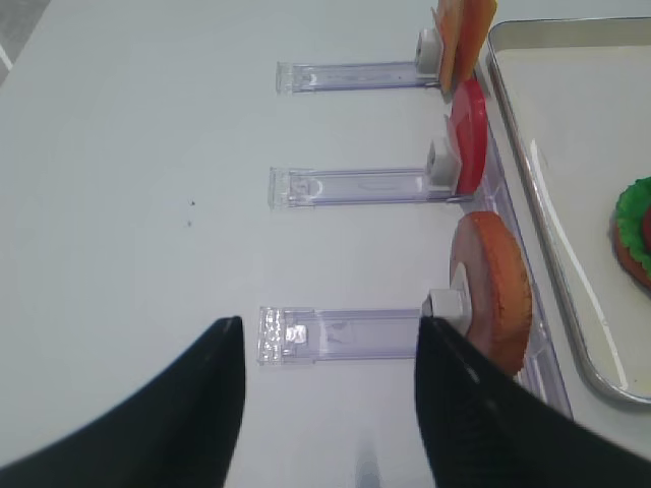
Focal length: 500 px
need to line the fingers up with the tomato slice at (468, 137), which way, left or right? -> right
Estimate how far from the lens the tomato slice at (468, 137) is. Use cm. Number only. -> 34.2
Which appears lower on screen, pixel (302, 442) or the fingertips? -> pixel (302, 442)
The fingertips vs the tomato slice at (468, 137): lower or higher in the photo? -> lower
